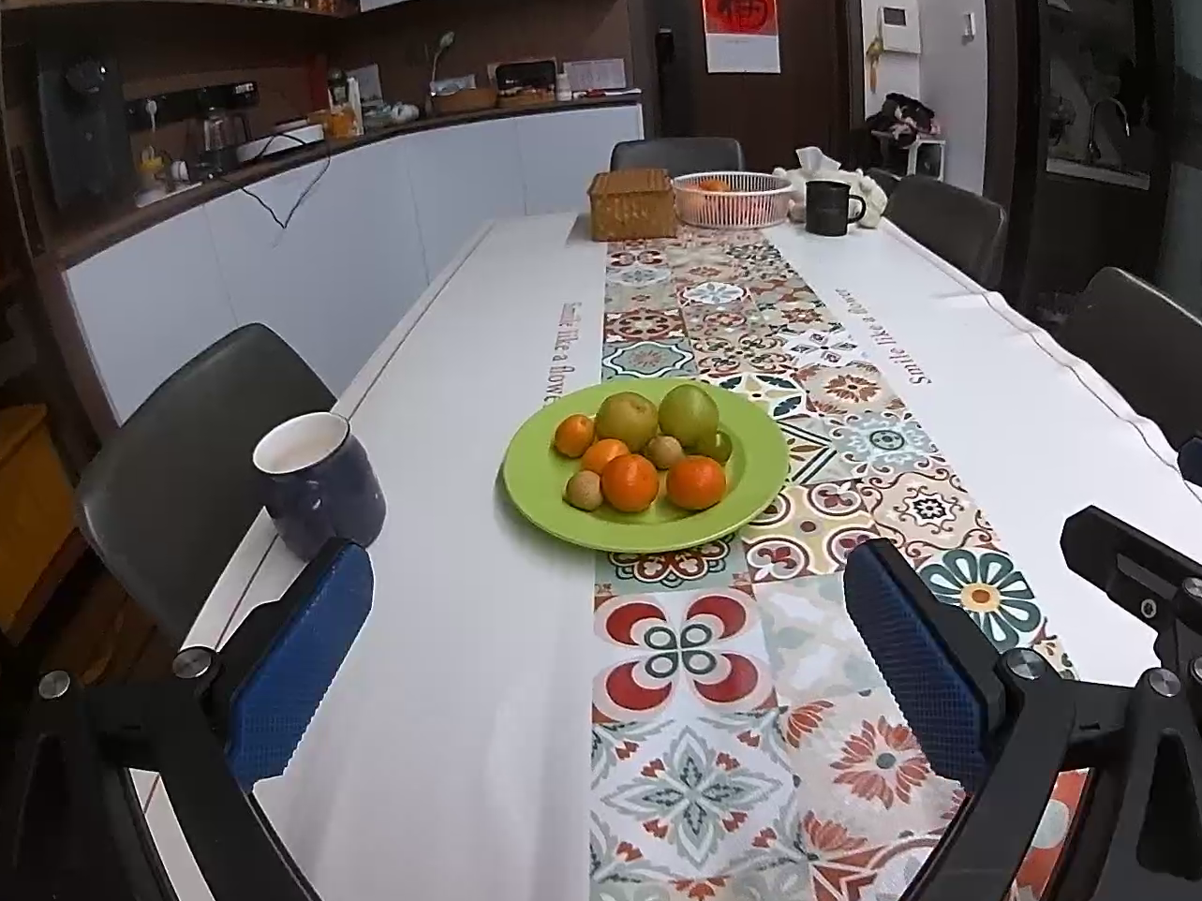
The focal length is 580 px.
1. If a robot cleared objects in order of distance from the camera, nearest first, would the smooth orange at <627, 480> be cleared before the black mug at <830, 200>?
yes
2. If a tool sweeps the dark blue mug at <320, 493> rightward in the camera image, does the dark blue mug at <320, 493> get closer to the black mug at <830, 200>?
yes
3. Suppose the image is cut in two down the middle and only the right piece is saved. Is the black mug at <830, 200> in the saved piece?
yes
